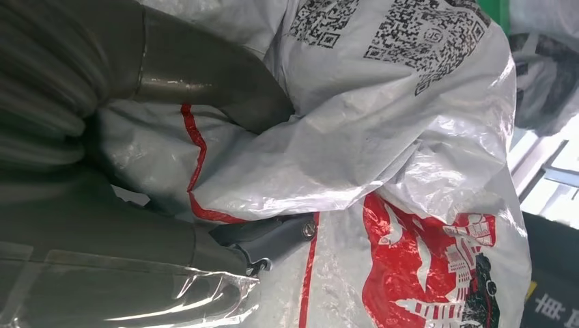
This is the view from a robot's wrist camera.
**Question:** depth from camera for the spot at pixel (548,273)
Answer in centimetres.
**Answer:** 13.5

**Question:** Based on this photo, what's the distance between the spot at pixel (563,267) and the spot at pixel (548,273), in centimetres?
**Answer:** 0.7

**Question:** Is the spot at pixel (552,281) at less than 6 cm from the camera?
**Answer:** Nope.

